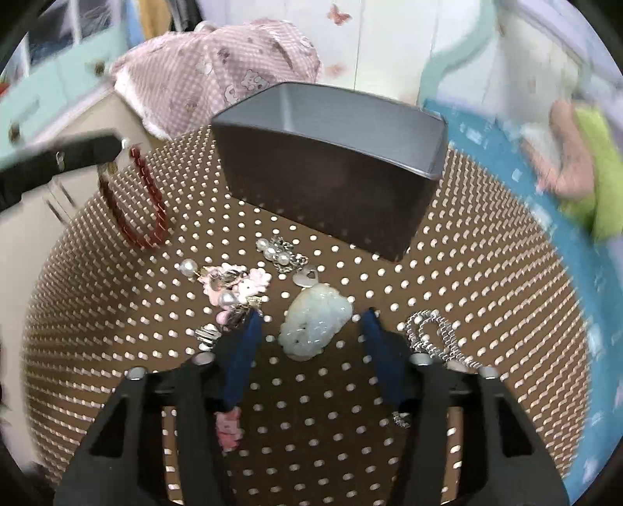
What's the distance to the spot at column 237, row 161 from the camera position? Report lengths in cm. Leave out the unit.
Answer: 14.8
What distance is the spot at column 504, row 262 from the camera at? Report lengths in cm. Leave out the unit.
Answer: 14.7
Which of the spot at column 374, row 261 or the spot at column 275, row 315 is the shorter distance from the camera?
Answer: spot at column 275, row 315
